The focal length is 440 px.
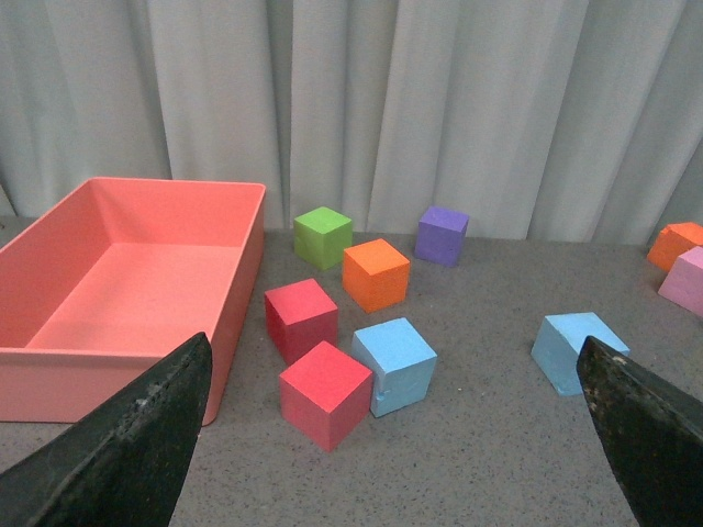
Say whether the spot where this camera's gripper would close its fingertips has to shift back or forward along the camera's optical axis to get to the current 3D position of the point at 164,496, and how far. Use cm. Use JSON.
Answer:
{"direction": "back", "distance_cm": 2.2}

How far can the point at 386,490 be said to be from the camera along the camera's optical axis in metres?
0.358

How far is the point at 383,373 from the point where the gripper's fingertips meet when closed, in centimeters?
29.2

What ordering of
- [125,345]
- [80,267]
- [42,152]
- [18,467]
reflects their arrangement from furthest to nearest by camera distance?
[42,152]
[80,267]
[125,345]
[18,467]

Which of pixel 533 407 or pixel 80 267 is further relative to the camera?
pixel 80 267

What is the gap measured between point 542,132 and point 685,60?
0.677 feet

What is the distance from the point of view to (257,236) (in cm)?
56.5

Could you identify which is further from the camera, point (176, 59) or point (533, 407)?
point (176, 59)

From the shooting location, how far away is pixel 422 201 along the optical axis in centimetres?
68.3

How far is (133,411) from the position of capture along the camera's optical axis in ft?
0.237

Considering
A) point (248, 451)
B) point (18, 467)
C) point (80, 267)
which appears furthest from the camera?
point (80, 267)

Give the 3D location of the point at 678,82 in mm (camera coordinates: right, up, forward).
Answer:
(462, 265, 613)

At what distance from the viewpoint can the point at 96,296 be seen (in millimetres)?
541

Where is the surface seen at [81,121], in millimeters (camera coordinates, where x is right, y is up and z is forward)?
(-376, 208, 607)

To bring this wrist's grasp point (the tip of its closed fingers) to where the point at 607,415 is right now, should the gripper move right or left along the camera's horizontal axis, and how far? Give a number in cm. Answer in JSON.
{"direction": "right", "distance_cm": 4.2}

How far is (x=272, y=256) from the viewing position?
64.4 cm

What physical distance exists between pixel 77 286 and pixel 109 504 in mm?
582

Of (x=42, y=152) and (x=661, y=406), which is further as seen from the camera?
(x=42, y=152)

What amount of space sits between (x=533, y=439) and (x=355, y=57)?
508mm

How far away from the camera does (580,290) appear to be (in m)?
0.621

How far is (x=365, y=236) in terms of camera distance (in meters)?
0.705

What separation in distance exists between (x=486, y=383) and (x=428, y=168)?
1.089 ft

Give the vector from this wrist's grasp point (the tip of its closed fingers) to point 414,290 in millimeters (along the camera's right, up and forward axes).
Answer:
(76, -9, 493)

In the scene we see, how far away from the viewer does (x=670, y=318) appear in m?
0.577

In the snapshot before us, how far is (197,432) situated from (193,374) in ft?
0.046

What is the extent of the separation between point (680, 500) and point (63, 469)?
0.316ft

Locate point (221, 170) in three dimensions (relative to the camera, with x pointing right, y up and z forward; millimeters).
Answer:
(-196, 151, 663)
